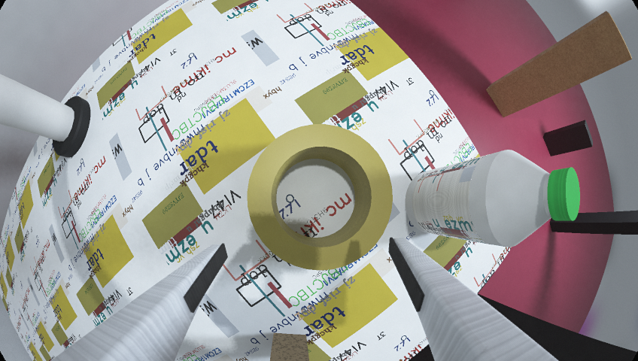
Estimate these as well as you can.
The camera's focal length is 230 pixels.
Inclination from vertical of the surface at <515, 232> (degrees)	34 deg
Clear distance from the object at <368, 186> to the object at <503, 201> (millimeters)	37mm
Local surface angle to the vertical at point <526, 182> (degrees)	34 deg
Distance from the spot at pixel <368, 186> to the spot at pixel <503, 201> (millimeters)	102mm
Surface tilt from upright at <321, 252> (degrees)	90 deg
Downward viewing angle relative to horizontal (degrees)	82 deg
